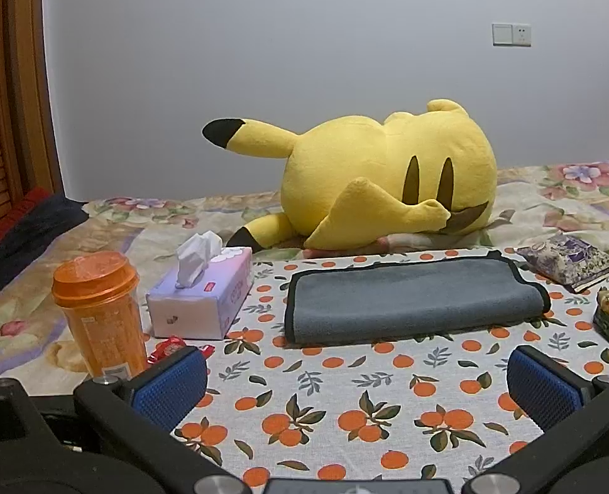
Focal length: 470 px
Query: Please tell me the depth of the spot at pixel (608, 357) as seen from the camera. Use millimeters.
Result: 387 mm from the camera.
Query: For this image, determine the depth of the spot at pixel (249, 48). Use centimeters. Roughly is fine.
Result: The depth is 172 cm.
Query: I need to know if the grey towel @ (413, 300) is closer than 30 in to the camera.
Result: Yes.
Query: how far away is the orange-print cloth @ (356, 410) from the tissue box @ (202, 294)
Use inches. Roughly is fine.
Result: The distance is about 9 in.
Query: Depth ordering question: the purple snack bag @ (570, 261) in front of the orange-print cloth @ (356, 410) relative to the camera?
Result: No.
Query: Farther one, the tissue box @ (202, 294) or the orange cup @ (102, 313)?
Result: The tissue box.
